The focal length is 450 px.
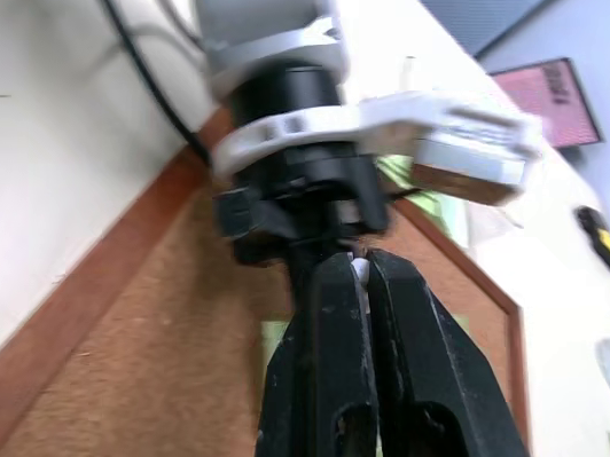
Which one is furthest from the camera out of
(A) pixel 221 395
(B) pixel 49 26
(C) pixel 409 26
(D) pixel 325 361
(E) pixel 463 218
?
(C) pixel 409 26

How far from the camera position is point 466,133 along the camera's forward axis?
6.14 inches

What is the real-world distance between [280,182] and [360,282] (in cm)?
8.0

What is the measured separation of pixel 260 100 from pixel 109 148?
87mm

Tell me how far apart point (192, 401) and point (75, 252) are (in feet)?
0.248

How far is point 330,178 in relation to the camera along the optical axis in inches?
6.17

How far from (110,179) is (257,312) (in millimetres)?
91

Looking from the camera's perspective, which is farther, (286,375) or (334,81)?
(334,81)

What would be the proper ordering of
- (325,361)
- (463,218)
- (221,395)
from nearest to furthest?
1. (325,361)
2. (221,395)
3. (463,218)

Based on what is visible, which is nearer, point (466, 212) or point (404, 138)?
point (404, 138)

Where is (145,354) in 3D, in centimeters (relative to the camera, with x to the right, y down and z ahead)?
(-5.8, 4.6, 16.5)

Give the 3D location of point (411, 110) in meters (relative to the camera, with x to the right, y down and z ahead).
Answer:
(0.037, -0.042, 0.158)

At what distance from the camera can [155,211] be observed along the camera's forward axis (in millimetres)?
194

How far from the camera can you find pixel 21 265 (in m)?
0.168

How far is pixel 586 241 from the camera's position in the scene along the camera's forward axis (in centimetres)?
65.8

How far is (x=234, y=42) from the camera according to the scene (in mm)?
174

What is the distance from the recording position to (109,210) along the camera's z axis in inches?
7.89

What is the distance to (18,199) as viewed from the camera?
17.8cm

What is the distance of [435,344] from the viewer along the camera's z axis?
0.218 feet

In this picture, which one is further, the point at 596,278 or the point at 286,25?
the point at 596,278

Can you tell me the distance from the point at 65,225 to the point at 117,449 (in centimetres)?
9.1

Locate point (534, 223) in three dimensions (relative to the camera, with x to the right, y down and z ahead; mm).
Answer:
(281, -6, 542)

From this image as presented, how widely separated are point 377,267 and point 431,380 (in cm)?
2.6
